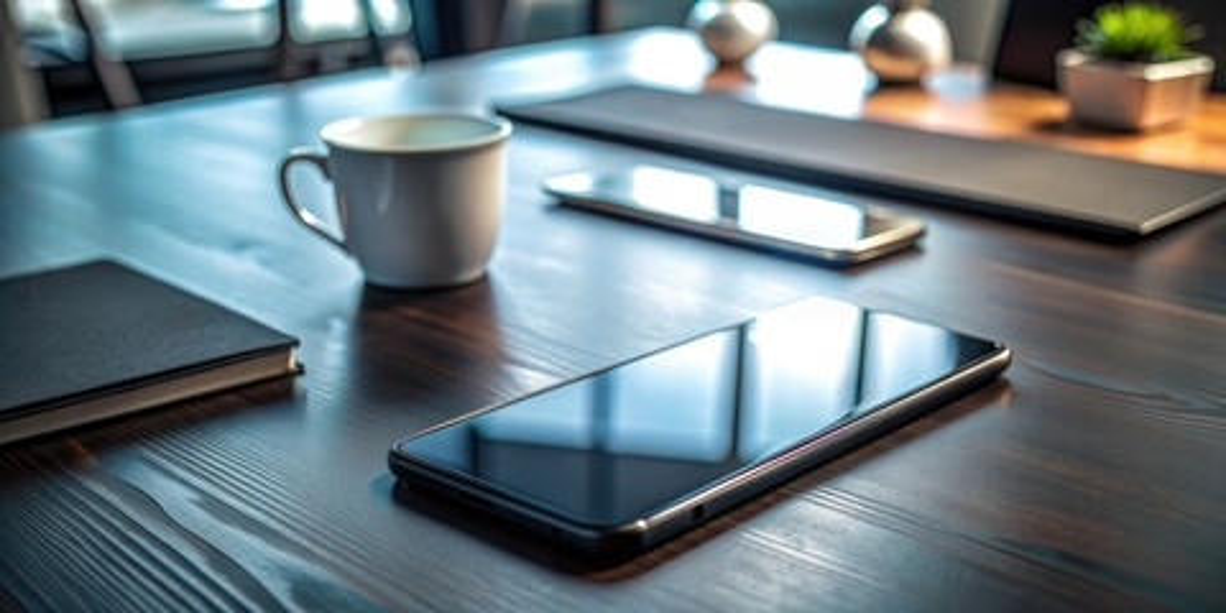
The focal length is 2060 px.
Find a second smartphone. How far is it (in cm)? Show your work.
Location: (741, 213)
Endpoints: (545, 182), (915, 241)
Size in the image = √((915 − 545)² + (241 − 182)²) = 375 px
True size ≈ 15.0 cm
Depth = focal length × true size / size in the image = 2060 × 15.0 / 375 = 82.4 cm
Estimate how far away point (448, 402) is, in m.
0.646
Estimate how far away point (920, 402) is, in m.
0.628
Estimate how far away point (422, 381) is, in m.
0.663
